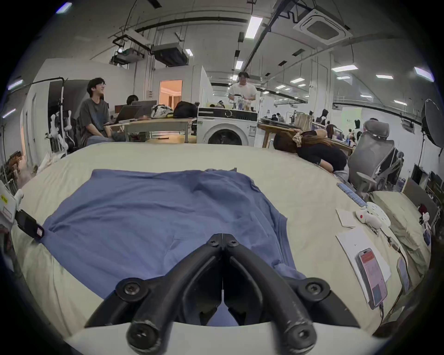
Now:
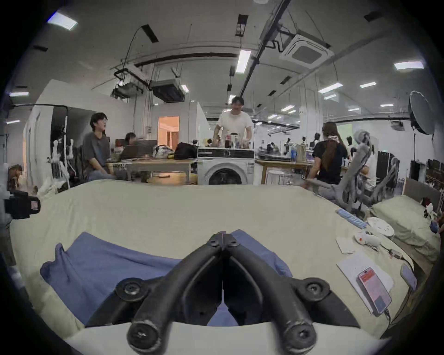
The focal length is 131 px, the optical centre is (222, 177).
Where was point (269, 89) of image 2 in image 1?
[280, 58]
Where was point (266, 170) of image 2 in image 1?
[268, 135]
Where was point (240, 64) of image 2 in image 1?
[250, 29]
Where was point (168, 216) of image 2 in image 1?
[160, 169]
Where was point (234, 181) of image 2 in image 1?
[234, 143]
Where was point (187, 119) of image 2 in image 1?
[190, 83]
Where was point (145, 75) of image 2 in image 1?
[146, 40]
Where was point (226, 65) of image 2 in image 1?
[234, 31]
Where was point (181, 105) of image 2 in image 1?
[184, 69]
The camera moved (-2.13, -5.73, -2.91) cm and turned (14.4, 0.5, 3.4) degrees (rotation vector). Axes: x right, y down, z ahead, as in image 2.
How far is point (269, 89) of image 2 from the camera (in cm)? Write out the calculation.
Same point in image 1: (280, 58)
Lens distortion: too large to triangulate
Depth by eye ≈ 693.8 cm
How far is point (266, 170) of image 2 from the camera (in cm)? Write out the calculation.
Same point in image 1: (268, 135)
Lens distortion: small
Without the rotation = (268, 135) rotated by (-14.4, -0.5, -3.4) degrees = (263, 167)
Shift in x = 263 − 266 = -3 px, too small to triangulate
Depth by eye ≈ 137.3 cm
